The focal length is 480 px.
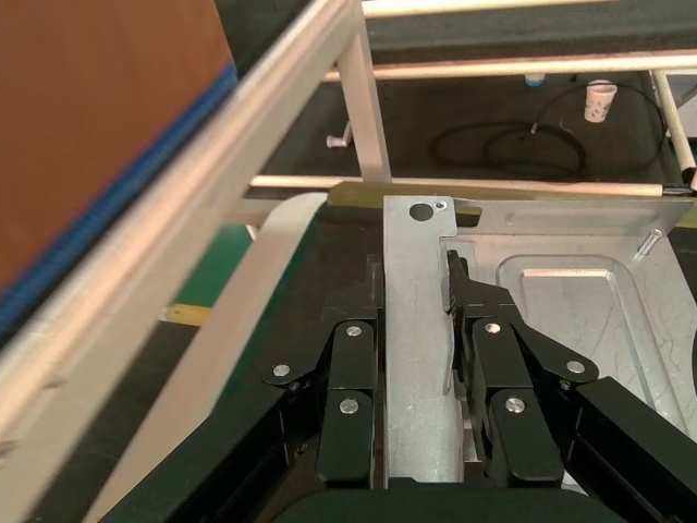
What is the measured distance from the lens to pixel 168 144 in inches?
9.47

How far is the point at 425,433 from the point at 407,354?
0.076 ft

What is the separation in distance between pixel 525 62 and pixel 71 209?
799mm

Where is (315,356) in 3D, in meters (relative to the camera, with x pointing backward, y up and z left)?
(-0.115, -0.023, 0.008)

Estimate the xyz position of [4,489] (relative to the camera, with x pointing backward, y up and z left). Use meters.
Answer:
(-0.177, -0.082, 0.122)

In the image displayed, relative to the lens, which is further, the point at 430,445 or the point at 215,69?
the point at 215,69

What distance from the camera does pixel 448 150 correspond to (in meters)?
1.22

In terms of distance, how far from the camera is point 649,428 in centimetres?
8.5

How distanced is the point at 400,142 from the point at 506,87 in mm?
381

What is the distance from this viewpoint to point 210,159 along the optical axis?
269mm

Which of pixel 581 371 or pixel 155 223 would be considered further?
pixel 155 223

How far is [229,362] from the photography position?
0.43 m

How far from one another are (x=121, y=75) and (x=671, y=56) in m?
0.84

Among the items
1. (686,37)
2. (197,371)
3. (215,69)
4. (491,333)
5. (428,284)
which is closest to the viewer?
(491,333)

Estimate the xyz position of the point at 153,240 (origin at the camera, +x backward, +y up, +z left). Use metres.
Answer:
(-0.234, 0.010, 0.093)

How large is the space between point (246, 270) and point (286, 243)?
2.02 inches

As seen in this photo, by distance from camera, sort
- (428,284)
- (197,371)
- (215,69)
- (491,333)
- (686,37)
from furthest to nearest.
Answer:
1. (686,37)
2. (197,371)
3. (215,69)
4. (428,284)
5. (491,333)

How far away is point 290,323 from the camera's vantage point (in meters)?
0.41

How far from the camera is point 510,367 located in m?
0.10

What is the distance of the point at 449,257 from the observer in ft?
0.52

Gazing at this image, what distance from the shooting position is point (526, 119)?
124.4 cm

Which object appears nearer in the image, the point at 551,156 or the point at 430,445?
the point at 430,445

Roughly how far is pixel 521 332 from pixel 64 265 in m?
0.18
